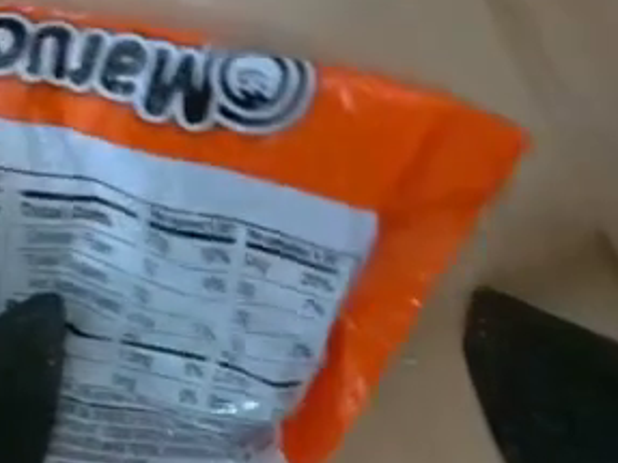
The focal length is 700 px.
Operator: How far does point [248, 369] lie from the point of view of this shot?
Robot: 3.8 in
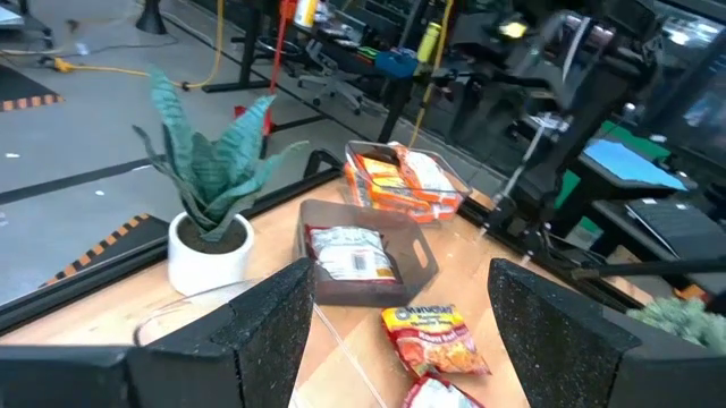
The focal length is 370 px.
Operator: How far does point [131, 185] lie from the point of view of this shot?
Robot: 69.4 in
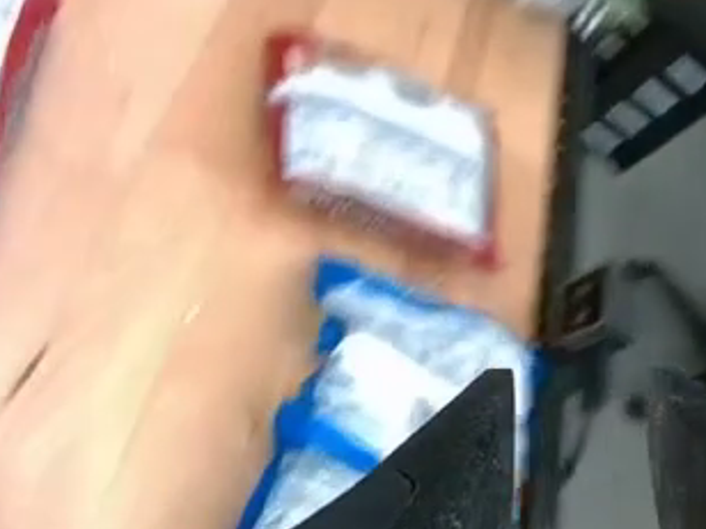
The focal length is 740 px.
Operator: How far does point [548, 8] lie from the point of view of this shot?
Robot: 23.2 in
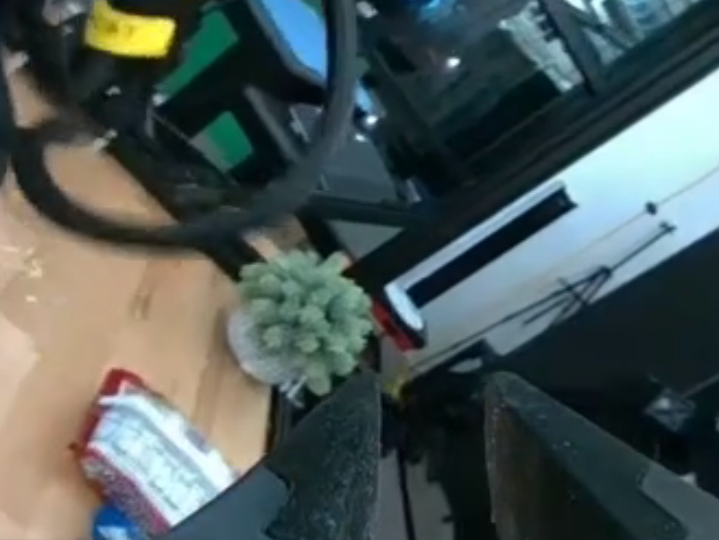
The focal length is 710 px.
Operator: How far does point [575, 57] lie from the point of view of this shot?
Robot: 139.6 in
